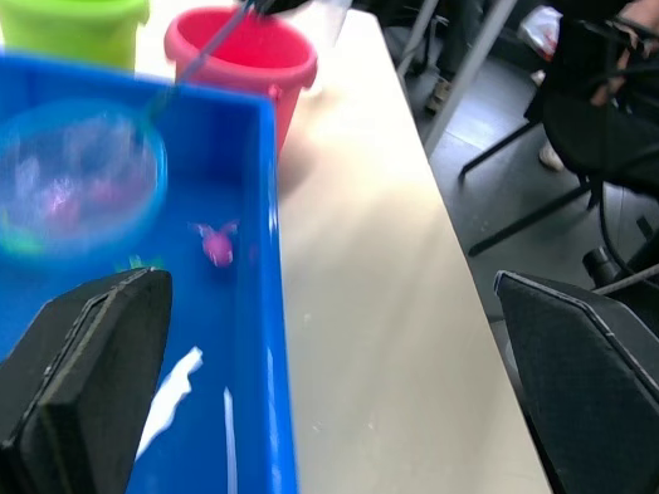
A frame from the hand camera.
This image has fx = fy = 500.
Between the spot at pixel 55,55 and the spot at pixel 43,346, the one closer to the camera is the spot at pixel 43,346.
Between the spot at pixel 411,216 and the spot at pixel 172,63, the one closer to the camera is the spot at pixel 172,63.
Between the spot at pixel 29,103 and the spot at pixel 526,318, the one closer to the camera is the spot at pixel 526,318.
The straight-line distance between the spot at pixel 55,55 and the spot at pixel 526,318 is 34.4 centimetres.
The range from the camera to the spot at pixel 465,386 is 30.5 centimetres.
